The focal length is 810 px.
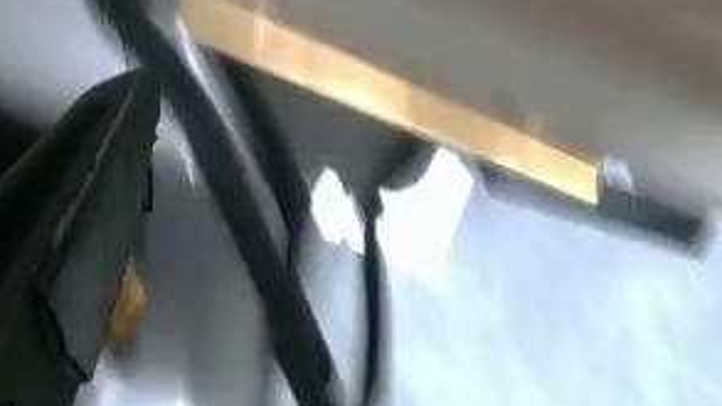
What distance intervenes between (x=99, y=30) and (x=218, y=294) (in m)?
0.17

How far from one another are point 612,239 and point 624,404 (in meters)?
0.18

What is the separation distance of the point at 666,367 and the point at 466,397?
7.59 inches

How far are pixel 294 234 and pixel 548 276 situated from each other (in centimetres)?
32.3

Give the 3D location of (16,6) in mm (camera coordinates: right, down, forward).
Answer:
(-186, -107, 435)

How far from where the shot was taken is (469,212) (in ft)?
2.35

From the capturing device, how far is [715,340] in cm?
75.1

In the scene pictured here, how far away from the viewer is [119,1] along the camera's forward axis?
0.41 m

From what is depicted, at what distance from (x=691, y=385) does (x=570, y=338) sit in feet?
0.42

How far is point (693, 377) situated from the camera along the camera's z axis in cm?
77.0

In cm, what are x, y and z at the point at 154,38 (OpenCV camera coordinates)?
(-10.6, -8.6, 41.4)

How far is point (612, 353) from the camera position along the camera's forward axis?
767mm

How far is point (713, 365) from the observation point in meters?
0.76

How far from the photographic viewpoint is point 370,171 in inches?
27.75

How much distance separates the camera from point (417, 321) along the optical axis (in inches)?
30.41

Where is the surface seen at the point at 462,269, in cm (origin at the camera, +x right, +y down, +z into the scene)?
(9.4, 6.0, 74.4)

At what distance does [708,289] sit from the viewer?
2.392ft
